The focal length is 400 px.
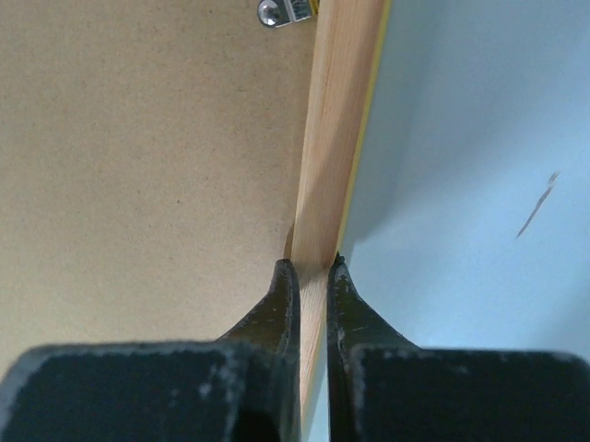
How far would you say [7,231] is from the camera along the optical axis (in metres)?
0.205

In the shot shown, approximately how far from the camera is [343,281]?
117mm

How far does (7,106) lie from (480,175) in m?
0.179

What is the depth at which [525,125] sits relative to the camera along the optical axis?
0.113 metres

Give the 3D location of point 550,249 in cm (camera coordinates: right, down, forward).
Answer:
(8.9, 1.0, 13.2)

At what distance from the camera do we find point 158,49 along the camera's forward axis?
0.131 metres

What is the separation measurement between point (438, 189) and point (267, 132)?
6.1 cm

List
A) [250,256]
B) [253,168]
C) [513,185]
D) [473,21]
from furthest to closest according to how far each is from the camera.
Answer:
[250,256], [253,168], [513,185], [473,21]

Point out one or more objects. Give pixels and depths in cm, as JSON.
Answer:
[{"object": "light wooden rail", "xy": [338, 138], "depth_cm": 12.1}, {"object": "backing board", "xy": [108, 166], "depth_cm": 16.3}]

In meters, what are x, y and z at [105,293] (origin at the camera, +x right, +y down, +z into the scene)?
(-0.099, 0.038, 0.212)

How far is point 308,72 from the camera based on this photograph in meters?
0.121

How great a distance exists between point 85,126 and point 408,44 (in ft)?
0.401

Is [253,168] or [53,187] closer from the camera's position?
[253,168]

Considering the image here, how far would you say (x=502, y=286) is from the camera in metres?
0.147

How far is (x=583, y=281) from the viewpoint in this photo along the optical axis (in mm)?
136

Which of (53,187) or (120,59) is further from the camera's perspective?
(53,187)

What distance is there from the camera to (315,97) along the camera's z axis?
0.386 feet

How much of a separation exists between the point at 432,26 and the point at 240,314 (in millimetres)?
143
